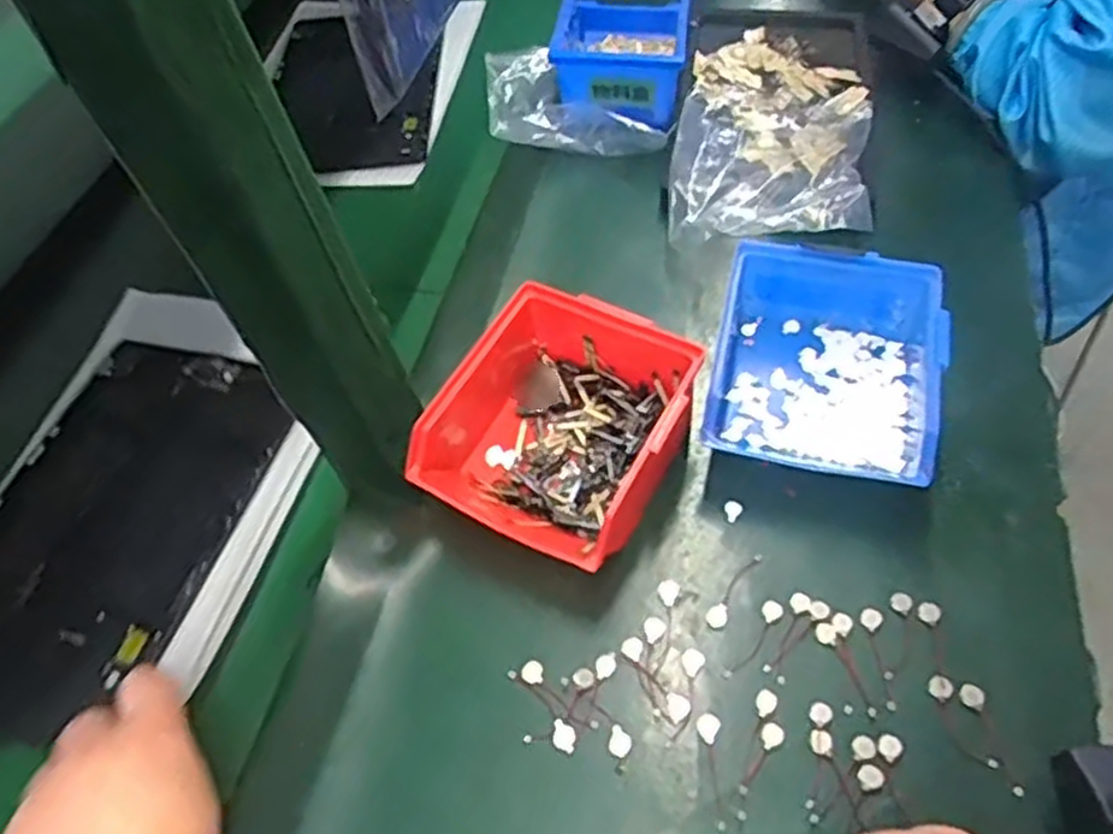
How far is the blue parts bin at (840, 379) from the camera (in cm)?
49.5
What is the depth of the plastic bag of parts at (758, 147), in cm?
65.8
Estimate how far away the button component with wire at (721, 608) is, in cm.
44.4
